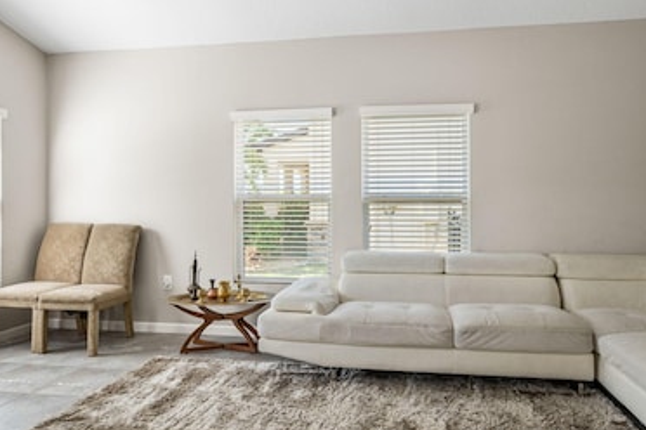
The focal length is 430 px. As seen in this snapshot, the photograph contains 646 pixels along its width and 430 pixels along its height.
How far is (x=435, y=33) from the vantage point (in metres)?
3.85

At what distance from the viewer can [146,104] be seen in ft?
14.5

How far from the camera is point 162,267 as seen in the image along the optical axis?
4.37 meters

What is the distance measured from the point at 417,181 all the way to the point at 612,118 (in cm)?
173

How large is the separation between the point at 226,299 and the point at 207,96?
2003 millimetres

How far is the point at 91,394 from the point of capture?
2870mm

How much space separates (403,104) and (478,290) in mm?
1768

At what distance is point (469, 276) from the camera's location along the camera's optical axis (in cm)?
345

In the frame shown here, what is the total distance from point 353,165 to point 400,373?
1880mm

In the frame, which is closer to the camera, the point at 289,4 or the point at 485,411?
the point at 485,411

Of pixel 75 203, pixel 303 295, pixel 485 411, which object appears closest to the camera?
pixel 485 411

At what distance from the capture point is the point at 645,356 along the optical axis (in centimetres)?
206

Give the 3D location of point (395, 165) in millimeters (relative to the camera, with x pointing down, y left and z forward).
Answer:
(-462, -687, 3962)

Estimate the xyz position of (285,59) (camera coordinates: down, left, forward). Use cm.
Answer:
(-149, 34, 413)

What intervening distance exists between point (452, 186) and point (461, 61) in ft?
3.71

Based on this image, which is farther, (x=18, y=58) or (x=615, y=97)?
(x=18, y=58)

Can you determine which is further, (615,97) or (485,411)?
(615,97)

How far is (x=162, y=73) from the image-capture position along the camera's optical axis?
437 cm

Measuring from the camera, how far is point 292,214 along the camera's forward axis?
419cm

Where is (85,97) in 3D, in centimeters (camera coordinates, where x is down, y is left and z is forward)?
(-120, 239, 453)

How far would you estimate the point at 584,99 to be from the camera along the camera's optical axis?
3603mm

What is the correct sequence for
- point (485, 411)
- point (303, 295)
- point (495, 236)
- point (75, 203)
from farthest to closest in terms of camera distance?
point (75, 203) > point (495, 236) > point (303, 295) > point (485, 411)

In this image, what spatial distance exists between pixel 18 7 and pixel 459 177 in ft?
13.7
